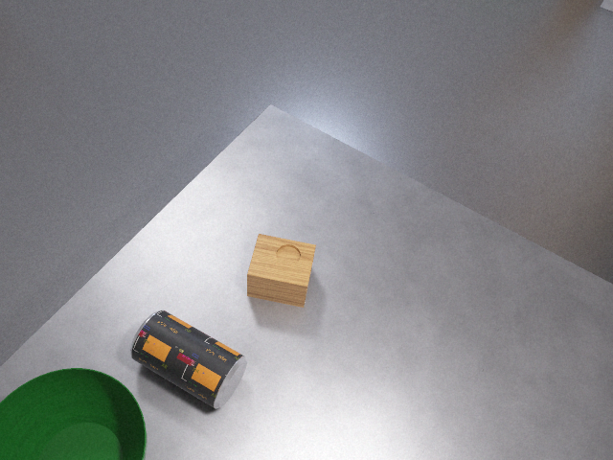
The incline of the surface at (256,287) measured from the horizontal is 90 deg.
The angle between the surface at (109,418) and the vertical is 40 deg.
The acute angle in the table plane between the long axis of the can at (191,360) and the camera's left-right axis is 29 deg.
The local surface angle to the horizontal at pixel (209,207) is 0 deg.
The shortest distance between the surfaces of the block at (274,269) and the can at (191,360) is 85 mm.
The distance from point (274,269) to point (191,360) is 152 mm.
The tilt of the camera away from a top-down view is 34 deg.
